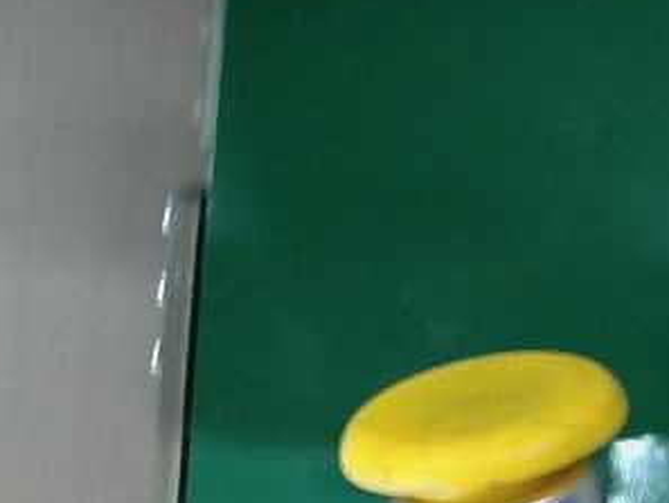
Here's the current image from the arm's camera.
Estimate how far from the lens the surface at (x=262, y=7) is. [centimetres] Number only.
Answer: 19.6
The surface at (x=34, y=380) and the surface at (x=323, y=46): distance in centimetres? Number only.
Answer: 14.4
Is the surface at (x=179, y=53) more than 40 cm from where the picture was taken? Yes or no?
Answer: no
